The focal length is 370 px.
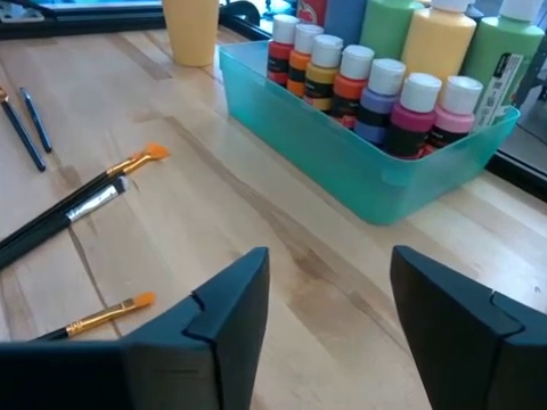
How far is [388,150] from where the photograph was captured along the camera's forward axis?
0.984 feet

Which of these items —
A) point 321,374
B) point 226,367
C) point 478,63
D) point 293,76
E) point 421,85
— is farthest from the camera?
point 293,76

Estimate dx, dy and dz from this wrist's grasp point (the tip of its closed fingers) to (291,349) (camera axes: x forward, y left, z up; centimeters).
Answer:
(9.7, 0.9, -6.2)

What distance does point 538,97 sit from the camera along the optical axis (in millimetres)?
2800

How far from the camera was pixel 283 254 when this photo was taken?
0.260m

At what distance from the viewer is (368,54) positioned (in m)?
0.303

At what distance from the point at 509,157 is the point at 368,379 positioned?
285 millimetres

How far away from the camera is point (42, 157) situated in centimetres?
32.7

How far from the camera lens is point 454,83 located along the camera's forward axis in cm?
26.5

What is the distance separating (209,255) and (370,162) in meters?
0.129

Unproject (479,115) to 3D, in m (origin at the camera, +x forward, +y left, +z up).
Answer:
(0.303, -0.177, 0.077)

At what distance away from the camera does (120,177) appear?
30.5 cm

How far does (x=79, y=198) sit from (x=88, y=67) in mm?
276

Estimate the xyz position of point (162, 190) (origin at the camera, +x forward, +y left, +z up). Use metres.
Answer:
(0.304, 0.088, 0.012)

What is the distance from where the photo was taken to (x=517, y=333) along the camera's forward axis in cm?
5.7

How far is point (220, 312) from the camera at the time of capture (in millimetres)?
67

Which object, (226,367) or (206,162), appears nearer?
(226,367)

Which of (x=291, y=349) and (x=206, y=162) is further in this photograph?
(x=206, y=162)

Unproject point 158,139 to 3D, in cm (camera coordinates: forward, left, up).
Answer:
(36.4, 10.9, 6.3)

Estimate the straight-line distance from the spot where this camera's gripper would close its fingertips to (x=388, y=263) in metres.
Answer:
0.165

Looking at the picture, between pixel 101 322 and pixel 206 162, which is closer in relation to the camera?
pixel 101 322

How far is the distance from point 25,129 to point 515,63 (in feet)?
1.398

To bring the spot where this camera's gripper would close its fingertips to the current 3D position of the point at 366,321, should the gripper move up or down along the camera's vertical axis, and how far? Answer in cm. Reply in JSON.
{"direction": "down", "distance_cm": 5.3}

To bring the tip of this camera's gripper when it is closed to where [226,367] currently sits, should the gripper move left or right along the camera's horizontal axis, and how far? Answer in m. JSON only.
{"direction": "left", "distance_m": 0.027}

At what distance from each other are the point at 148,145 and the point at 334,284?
8.52 inches

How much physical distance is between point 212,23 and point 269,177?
0.280 meters

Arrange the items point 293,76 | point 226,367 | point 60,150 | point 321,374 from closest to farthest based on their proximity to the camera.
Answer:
point 226,367 < point 321,374 < point 60,150 < point 293,76
